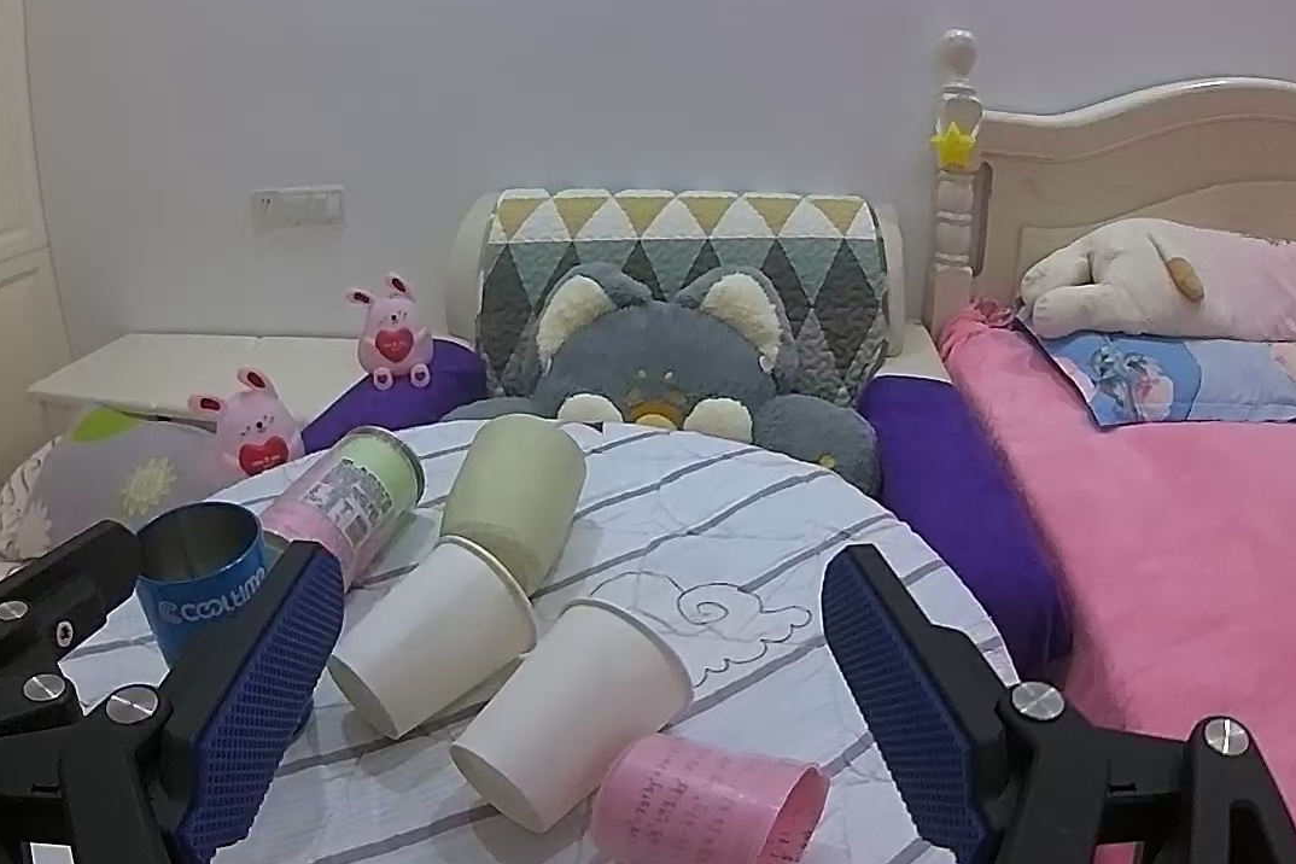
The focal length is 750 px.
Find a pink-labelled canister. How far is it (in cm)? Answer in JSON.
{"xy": [361, 489], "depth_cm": 42.3}
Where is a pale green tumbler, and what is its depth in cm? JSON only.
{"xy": [515, 494], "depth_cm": 41.0}
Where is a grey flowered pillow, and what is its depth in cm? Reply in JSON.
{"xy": [120, 467], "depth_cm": 111.5}
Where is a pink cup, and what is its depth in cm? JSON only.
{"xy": [716, 827], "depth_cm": 20.6}
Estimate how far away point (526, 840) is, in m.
0.254
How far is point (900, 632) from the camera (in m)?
0.090
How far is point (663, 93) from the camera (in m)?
1.237
